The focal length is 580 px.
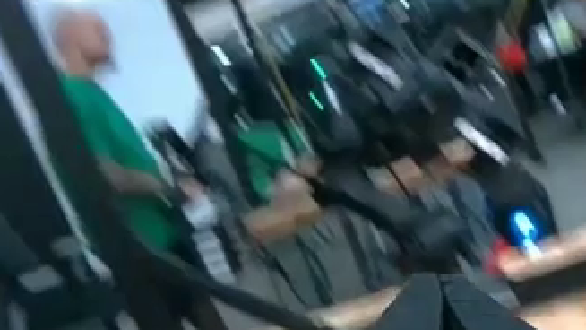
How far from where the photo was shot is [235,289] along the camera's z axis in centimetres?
75.0

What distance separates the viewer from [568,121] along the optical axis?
4170mm

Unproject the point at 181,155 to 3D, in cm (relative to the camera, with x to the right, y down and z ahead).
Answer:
(-43.8, -3.5, 248.9)

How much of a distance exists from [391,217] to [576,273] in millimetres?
254

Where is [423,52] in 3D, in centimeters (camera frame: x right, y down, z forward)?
(12.0, -10.2, 52.6)

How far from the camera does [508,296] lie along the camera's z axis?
2.332 ft

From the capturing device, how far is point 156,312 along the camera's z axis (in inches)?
29.98

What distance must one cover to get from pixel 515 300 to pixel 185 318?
435mm

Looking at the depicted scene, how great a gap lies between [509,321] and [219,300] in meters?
0.716

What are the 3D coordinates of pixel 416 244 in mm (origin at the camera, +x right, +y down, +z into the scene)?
(153, 98, 702)

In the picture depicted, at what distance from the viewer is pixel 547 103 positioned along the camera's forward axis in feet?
13.677

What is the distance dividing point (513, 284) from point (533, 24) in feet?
12.384

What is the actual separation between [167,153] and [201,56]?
0.637m

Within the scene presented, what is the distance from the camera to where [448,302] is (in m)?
0.088

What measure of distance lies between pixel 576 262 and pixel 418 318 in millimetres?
729

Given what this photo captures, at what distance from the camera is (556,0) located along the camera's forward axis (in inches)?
155.81

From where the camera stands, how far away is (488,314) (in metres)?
0.081

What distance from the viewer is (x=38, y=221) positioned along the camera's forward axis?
10.527 ft
